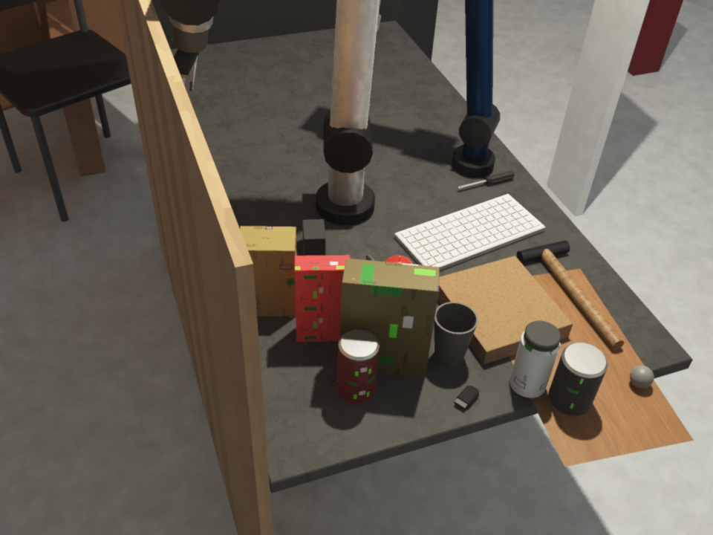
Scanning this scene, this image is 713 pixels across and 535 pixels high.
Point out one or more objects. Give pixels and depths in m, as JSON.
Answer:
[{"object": "cup", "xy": [450, 342], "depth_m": 1.286}]

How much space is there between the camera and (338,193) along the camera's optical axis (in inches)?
62.65

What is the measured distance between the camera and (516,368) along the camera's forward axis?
1.27 meters

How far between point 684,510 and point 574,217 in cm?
119.9

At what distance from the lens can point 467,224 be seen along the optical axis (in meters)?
1.61

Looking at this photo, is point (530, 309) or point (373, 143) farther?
point (373, 143)

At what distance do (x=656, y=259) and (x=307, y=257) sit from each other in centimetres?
181.6

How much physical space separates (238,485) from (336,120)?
739 millimetres

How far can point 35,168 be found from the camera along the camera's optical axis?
292.8 centimetres

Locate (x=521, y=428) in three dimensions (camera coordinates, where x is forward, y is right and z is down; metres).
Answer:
(2.133, 0.466, 0.454)

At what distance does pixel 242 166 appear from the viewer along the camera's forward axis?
5.763ft

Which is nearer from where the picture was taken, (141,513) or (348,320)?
(348,320)

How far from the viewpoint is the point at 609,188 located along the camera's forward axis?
2.98 metres

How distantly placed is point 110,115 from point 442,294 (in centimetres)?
226.4

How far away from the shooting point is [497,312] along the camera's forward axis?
4.578ft

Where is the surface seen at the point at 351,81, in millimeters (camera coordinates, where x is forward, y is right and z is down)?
(1408, -9, -346)

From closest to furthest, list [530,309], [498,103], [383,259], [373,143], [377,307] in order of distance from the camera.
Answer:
[377,307]
[530,309]
[383,259]
[373,143]
[498,103]

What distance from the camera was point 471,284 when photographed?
144.6 cm
